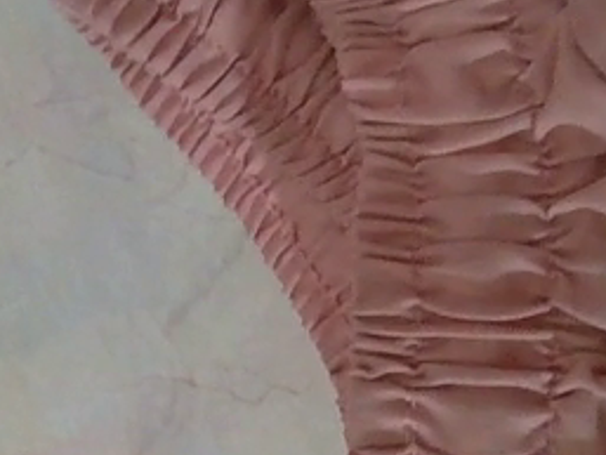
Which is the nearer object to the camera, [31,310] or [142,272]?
[142,272]

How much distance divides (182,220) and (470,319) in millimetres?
152

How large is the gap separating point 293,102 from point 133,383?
0.602ft

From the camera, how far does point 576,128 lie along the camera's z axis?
0.401 feet

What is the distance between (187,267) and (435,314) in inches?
6.06

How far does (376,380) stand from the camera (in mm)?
131

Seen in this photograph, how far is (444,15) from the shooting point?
0.422 ft

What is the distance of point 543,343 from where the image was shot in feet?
0.408

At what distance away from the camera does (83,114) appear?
0.949 ft

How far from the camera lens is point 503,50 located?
0.126 meters

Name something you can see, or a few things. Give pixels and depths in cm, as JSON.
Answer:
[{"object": "gathered waistband", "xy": [463, 326], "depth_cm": 12.7}]

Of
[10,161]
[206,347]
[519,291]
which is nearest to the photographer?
[519,291]

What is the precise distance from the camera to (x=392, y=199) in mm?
133

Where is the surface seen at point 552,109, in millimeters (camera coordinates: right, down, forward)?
(32, -15, 122)

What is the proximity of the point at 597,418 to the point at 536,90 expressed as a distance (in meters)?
0.044

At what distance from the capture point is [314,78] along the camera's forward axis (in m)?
0.158

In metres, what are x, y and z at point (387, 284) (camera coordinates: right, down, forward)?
(0.012, 0.008, 0.131)

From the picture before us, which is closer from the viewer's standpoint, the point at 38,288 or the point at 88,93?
the point at 88,93
